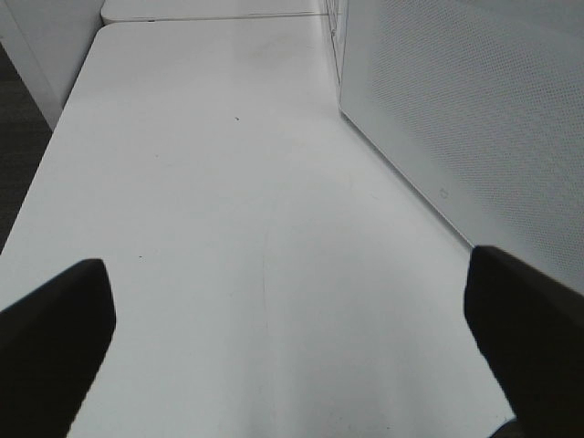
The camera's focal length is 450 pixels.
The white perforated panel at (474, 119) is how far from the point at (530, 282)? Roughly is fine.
27 centimeters.

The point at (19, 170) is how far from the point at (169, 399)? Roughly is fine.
133 centimeters.

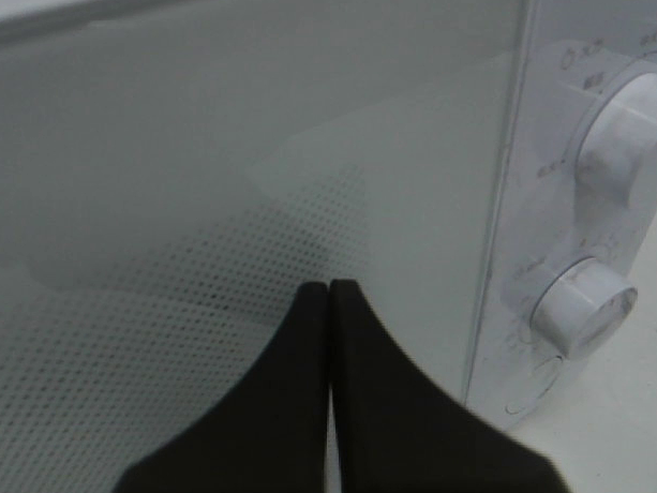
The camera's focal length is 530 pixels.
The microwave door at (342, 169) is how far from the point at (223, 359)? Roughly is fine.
5 centimeters.

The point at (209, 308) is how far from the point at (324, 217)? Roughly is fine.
3 centimeters.

